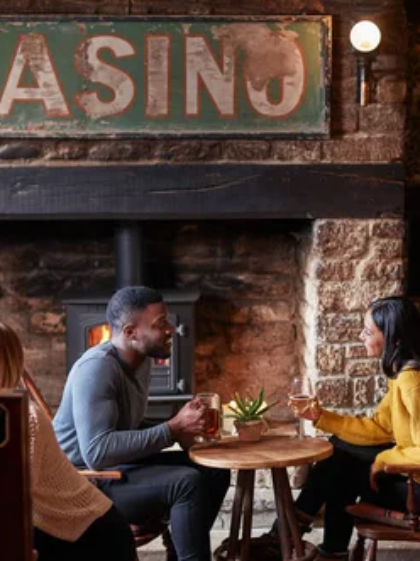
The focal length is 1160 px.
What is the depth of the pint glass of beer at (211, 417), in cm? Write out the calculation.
Opposite edges: (207, 392), (213, 439)
Real size ≈ 16.1 cm
Size in the image = sqrt((213 - 207)^2 + (439 - 392)^2) = 47 px
Distance from the camera = focal length * real size / size in the image = 1160 * 16.1 / 47 = 397.4 cm
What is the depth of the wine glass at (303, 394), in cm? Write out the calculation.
Opposite edges: (300, 375), (300, 435)
Real size ≈ 20.7 cm
Size in the image = 435 - 375 = 60 px
Distance from the camera = focal length * real size / size in the image = 1160 * 20.7 / 60 = 400.2 cm
